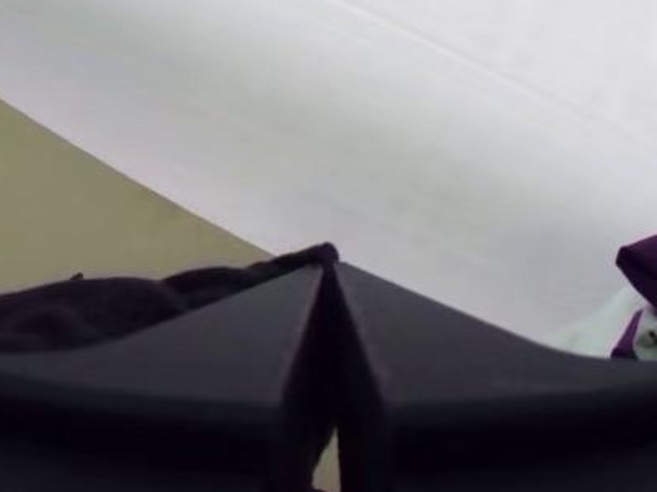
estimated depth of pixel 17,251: 338 mm
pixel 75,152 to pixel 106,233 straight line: 110 mm
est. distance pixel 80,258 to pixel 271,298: 328 mm
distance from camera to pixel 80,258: 364 mm
